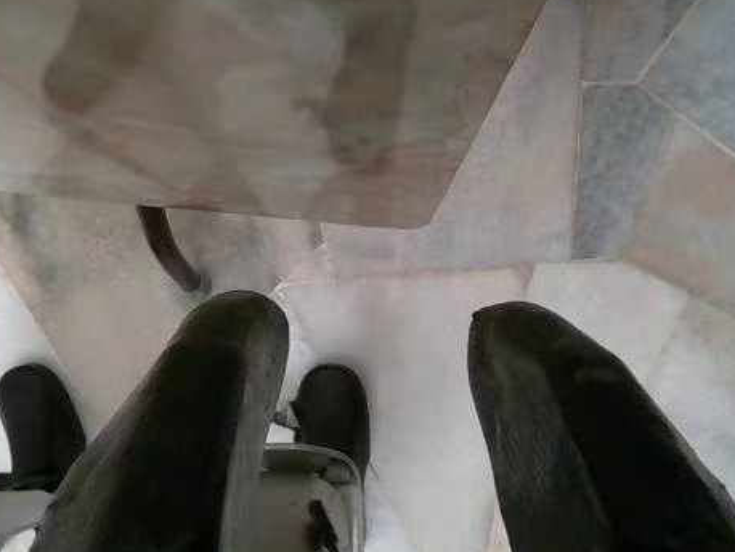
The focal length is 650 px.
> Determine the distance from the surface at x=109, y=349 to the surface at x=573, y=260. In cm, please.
47.6
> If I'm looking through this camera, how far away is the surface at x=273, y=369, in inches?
5.3
